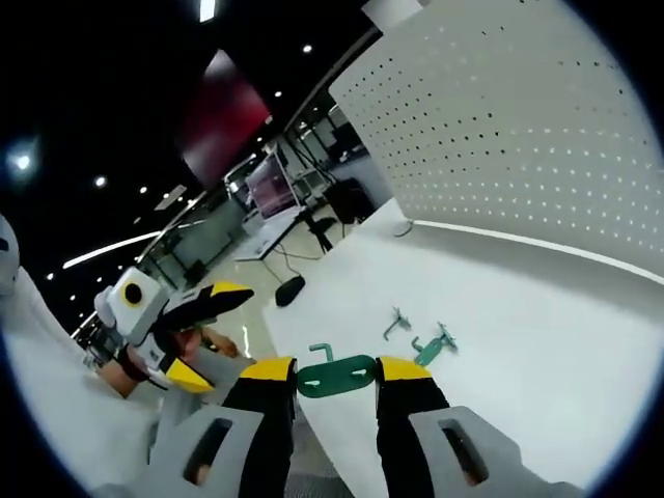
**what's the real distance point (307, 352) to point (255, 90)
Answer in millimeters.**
~670 millimeters

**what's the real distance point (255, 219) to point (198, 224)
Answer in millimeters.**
~1713 millimeters

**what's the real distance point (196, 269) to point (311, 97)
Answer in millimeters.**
~4723 millimeters

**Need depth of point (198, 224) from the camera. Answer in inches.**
~173.3 inches

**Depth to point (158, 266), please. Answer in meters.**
~3.861 meters

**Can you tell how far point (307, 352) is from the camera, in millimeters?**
~364 millimeters

